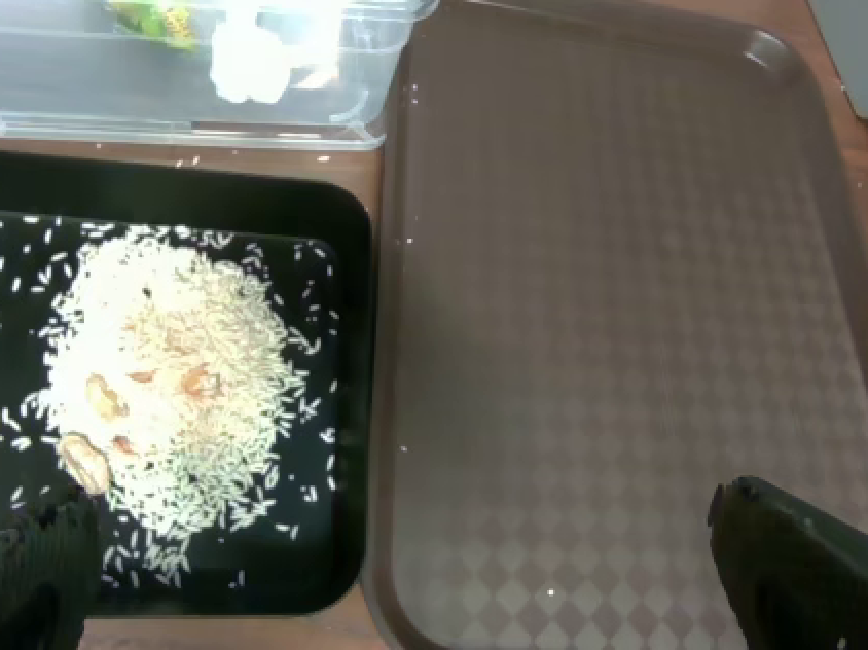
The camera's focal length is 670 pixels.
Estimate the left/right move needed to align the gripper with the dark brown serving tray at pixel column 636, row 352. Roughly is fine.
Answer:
13cm to the right.
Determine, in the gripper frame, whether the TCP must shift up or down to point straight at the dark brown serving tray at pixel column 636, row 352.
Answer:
It's down in the gripper's frame.
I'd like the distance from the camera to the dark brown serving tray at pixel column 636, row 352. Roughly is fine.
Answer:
Looks like 36cm.
